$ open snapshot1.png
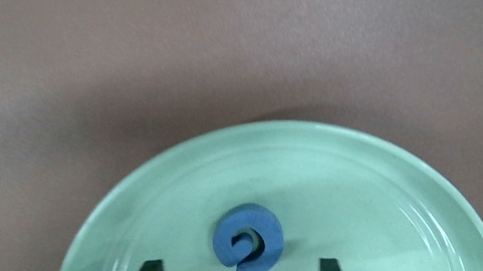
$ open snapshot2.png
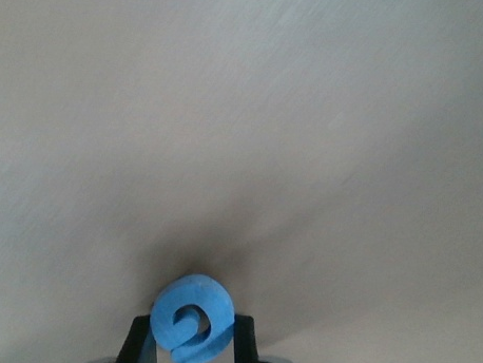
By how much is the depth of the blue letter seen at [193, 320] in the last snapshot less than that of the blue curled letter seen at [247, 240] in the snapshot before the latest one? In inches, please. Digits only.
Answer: 1.1
